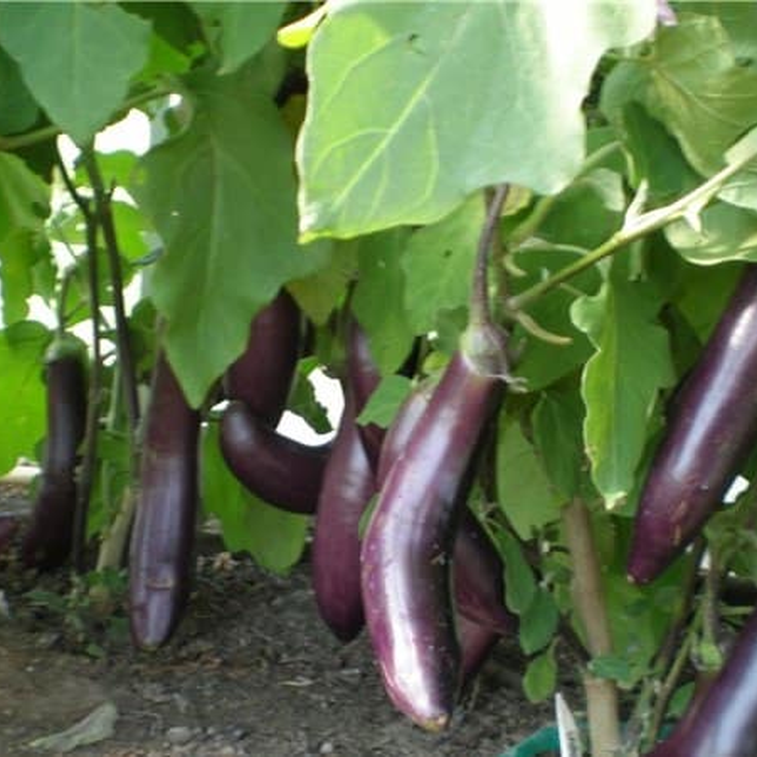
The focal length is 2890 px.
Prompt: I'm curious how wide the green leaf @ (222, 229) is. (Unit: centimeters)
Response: 10.0cm wide.

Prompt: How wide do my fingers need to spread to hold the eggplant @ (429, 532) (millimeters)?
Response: It measures about 43mm.

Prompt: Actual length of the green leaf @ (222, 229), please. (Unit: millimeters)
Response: I'd put the green leaf @ (222, 229) at 184mm.

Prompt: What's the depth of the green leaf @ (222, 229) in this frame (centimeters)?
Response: Estimated at 168.4cm.

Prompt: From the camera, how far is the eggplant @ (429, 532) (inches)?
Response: Its depth is about 57.7in.

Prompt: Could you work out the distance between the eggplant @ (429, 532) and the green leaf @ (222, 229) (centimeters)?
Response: Best guess: 29.7cm.

